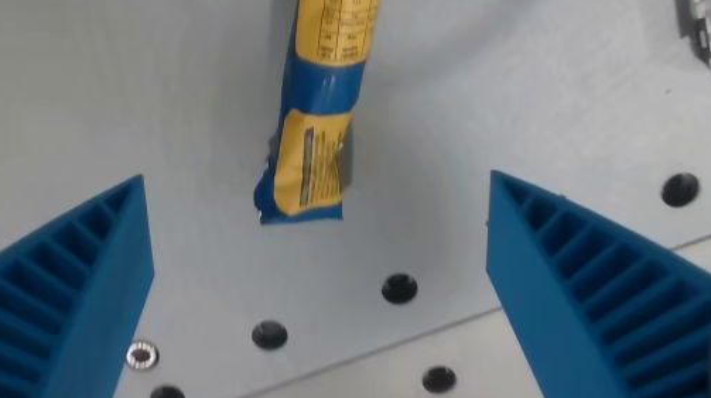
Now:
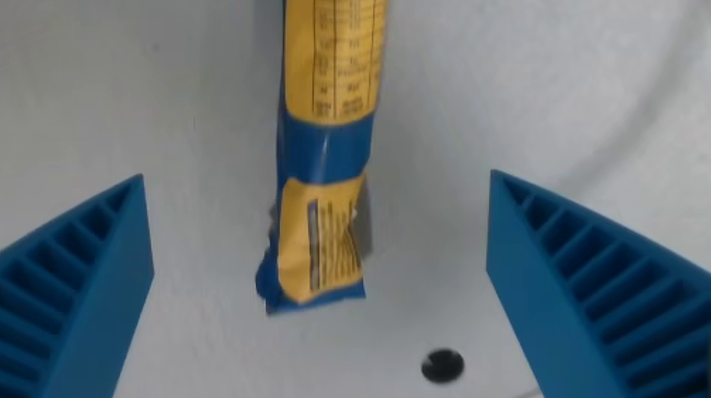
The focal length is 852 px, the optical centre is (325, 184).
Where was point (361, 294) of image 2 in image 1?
[339, 216]
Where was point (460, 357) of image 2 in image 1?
[414, 283]
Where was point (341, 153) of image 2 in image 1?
[336, 90]
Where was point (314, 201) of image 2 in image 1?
[311, 128]
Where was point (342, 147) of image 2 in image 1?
[338, 86]
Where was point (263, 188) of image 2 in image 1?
[265, 118]
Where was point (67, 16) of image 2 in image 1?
out of view
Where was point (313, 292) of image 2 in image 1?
[301, 207]
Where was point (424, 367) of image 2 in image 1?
[384, 289]
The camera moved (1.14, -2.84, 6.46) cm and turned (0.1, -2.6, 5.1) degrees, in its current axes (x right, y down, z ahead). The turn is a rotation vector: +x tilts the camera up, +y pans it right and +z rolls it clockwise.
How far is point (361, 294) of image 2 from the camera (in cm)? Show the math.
In image 1: (339, 216)
Lens distortion: small
Corrected for the turn = (339, 216) rotated by (-0.1, 2.6, -5.1) degrees = (381, 214)
Parallax in y = 214 - 294 = -80 px
Pixels from centre = 214 - 184 = 30 px
Depth = (focal length * move down - pixels from centre * move ahead) / parallax = (852 * (-2.84) - 30 * 6.46) / (-80) = (-2419.68 - 193.8) / (-80) = -2613.48 / (-80) = 32.7 cm
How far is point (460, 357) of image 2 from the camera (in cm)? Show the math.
In image 1: (414, 283)
Lens distortion: small
Corrected for the turn = (414, 283) rotated by (-0.1, 2.6, -5.1) degrees = (462, 275)
Parallax in y = 275 - 357 = -82 px
Pixels from centre = 275 - 184 = 91 px
Depth = (focal length * move down - pixels from centre * move ahead) / parallax = (852 * (-2.84) - 91 * 6.46) / (-82) = (-2419.68 - 587.86) / (-82) = -3007.54 / (-82) = 36.7 cm
